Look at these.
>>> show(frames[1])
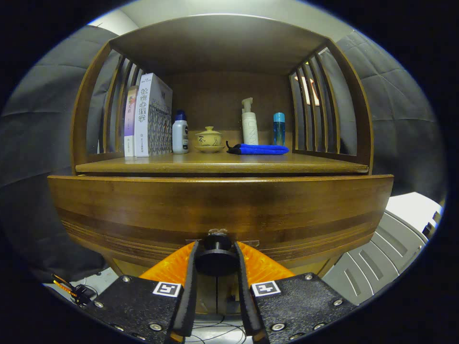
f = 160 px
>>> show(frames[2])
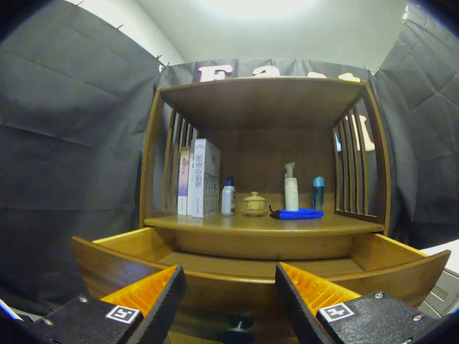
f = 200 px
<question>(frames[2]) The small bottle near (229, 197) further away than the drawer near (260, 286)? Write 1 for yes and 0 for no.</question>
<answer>1</answer>
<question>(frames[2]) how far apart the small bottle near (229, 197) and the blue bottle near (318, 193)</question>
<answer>0.284 m</answer>
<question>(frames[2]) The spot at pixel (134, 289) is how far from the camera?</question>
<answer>0.091 m</answer>
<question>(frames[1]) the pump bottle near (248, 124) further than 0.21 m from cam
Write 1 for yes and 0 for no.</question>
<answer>1</answer>
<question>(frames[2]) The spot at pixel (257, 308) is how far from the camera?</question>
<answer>0.162 m</answer>
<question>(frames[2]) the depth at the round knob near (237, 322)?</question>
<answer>0.163 m</answer>
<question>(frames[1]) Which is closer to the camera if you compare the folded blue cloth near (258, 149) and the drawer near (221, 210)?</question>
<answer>the drawer</answer>
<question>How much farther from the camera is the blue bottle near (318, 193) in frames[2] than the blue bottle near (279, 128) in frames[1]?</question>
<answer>0.145 m</answer>
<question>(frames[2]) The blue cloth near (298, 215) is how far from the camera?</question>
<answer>0.504 m</answer>
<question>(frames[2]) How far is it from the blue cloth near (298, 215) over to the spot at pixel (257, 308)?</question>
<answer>0.379 m</answer>
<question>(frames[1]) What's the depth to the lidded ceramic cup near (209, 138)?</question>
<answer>0.402 m</answer>
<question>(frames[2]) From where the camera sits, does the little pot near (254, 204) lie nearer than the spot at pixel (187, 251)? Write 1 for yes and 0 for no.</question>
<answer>0</answer>
